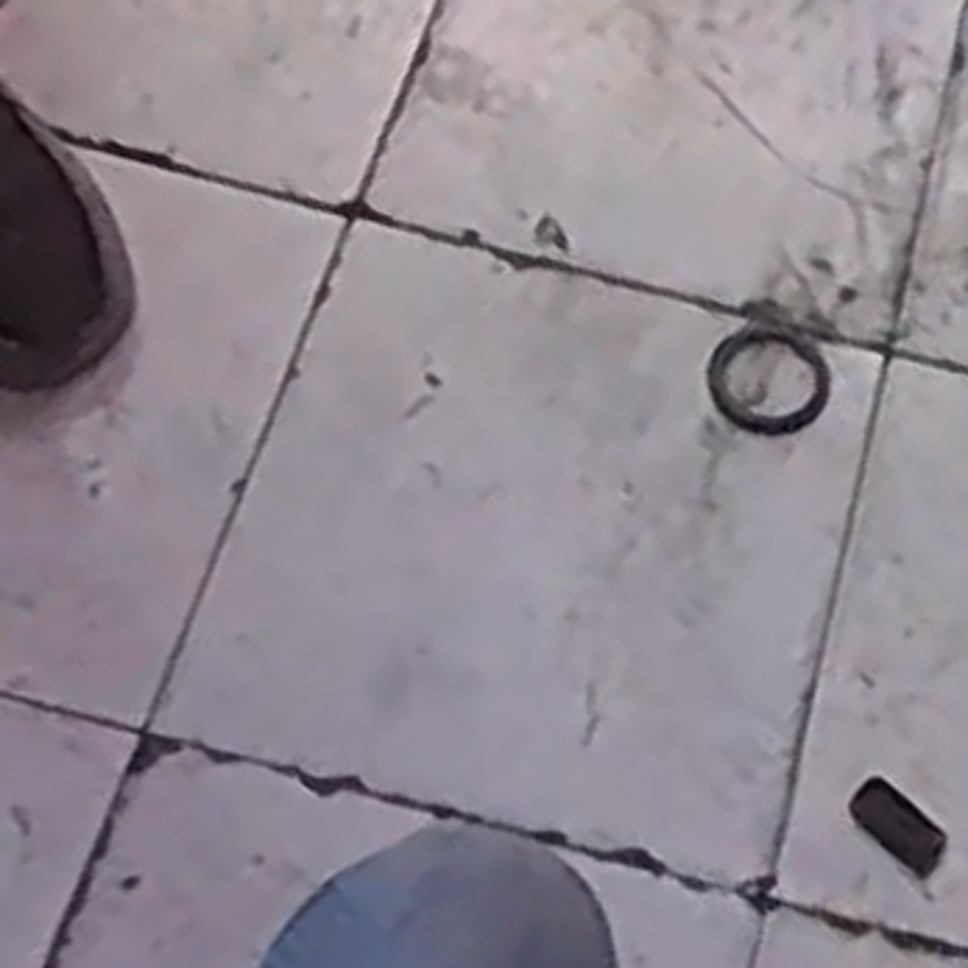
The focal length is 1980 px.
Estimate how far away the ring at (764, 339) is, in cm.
105.0
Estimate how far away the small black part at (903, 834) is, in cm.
93.5
